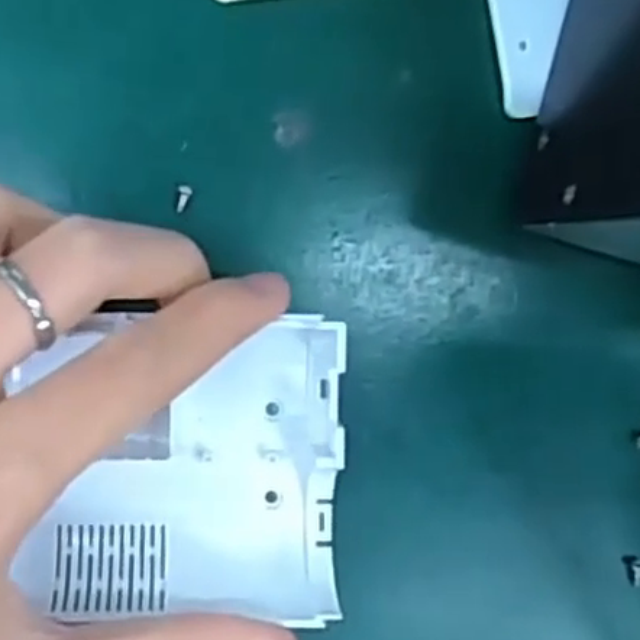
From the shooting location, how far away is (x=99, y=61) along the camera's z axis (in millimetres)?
233

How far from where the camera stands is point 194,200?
23.8 centimetres

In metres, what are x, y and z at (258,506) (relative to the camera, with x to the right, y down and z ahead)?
(-0.015, 0.044, 0.232)

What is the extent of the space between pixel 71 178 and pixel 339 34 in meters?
0.077

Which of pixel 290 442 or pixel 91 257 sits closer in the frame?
pixel 91 257

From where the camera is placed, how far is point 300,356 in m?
0.231

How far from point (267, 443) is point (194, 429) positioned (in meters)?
0.018

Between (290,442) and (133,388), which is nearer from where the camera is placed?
(133,388)

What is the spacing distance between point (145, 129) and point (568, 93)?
0.354ft

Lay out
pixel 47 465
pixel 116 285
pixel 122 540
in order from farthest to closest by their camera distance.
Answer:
pixel 122 540, pixel 116 285, pixel 47 465

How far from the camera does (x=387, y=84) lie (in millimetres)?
250

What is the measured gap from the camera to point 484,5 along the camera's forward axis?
0.253 m

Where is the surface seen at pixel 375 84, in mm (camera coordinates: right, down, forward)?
(14, -61, 249)

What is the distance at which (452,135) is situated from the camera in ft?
0.835

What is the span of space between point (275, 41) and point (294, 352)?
7.8 cm

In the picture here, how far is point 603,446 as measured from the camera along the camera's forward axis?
27.2 cm

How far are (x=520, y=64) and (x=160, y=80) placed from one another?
9.3 centimetres

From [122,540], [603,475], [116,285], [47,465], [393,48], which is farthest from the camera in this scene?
[603,475]

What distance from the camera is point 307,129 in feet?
0.804

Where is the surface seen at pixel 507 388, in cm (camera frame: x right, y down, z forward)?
(5.0, 1.8, 27.0)

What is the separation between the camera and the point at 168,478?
0.749ft

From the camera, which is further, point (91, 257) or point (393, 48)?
point (393, 48)
